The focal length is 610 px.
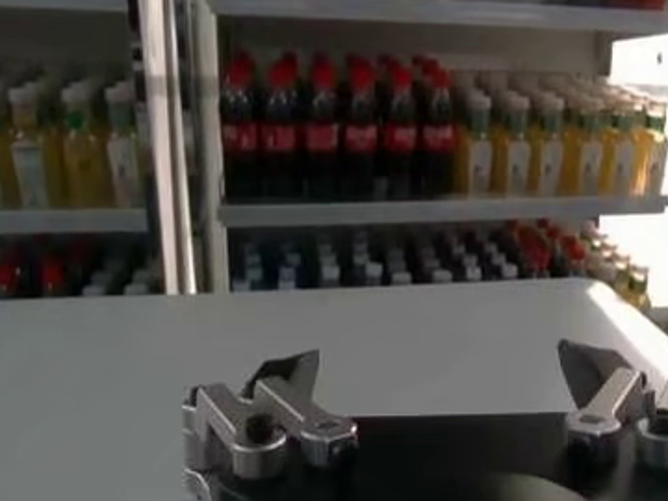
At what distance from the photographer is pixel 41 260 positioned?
1.20m

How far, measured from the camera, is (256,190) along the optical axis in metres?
1.14

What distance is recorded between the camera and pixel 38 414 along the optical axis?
433 millimetres

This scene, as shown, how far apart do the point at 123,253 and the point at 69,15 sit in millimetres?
503

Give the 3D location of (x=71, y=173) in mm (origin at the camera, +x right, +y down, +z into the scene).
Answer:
(-441, -134, 1108)

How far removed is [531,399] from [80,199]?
92.2 cm

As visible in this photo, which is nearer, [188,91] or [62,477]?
[62,477]

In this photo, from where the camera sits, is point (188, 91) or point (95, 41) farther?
point (95, 41)

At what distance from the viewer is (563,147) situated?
1120 mm

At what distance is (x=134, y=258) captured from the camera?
131.0cm

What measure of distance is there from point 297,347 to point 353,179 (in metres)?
0.67

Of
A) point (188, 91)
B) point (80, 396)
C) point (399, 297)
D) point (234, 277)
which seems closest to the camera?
point (80, 396)

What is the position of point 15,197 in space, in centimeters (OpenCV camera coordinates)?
(-53.2, -9.2, 111.5)

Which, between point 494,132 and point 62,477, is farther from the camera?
point 494,132

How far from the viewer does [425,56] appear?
140.1 cm

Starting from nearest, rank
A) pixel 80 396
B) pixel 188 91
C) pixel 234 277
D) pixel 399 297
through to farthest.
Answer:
pixel 80 396, pixel 399 297, pixel 188 91, pixel 234 277

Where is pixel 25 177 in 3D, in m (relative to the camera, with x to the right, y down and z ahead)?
(-0.509, -0.125, 1.095)

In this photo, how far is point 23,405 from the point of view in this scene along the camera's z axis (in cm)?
44.4

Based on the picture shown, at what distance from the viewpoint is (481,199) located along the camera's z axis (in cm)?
113.2

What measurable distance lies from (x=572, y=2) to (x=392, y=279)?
24.92 inches

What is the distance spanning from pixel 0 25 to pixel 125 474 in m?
1.25

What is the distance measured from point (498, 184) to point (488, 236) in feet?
0.77

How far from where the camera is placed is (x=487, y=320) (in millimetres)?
539
